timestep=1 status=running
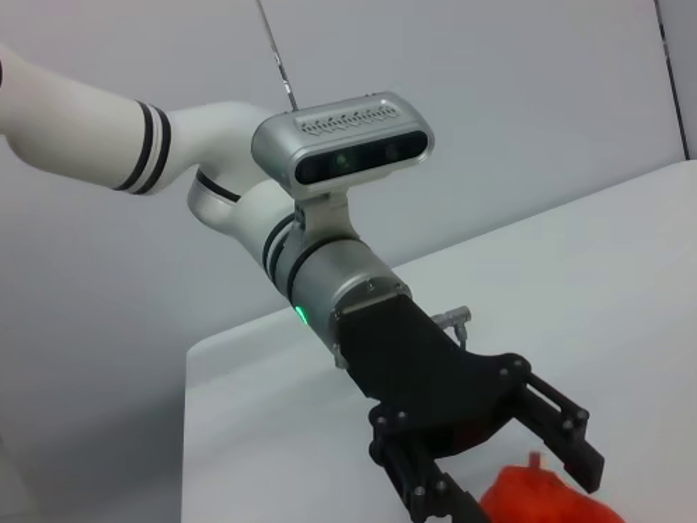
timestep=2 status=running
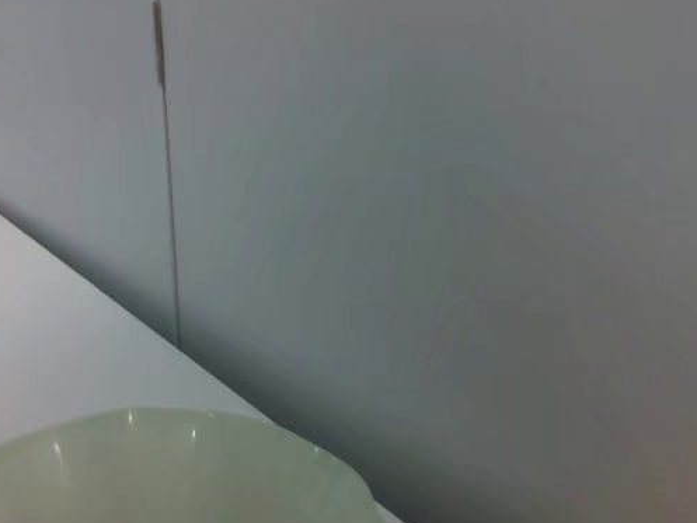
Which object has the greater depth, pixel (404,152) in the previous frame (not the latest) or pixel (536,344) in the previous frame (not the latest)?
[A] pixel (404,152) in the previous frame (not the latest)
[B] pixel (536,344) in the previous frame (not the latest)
B
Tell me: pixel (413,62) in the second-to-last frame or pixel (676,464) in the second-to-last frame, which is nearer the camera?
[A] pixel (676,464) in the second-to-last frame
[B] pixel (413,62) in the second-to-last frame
A
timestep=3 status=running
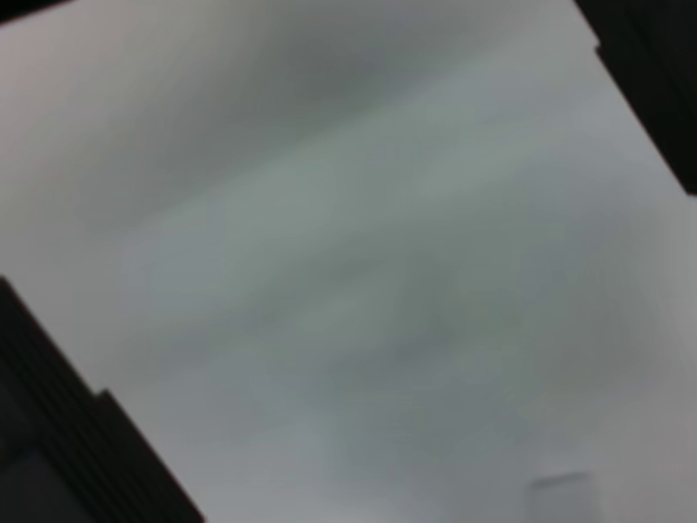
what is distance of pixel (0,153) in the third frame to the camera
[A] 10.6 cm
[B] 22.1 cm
B
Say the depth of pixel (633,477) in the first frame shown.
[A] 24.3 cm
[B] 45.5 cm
B
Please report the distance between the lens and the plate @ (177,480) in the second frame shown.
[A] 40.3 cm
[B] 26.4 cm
A
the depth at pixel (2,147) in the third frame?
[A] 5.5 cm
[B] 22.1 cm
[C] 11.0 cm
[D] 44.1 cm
B
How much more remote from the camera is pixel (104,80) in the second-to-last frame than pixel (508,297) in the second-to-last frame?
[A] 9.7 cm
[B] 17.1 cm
B
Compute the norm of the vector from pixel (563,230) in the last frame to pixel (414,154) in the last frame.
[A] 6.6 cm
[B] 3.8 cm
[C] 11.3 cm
B
